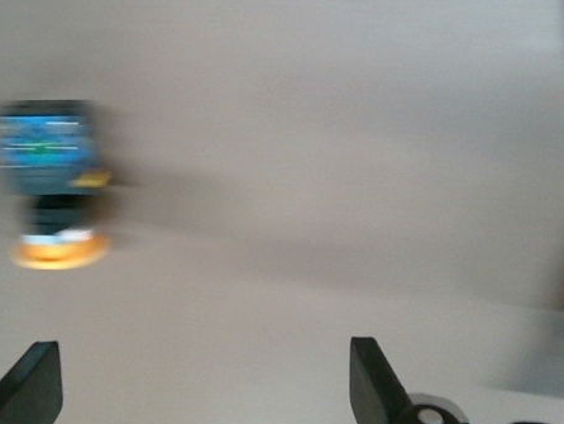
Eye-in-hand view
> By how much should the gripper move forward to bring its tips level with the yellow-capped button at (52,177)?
6.4 cm
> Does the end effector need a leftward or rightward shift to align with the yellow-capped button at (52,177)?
left
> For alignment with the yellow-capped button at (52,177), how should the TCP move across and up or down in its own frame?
7.5 cm left; 5.1 cm up
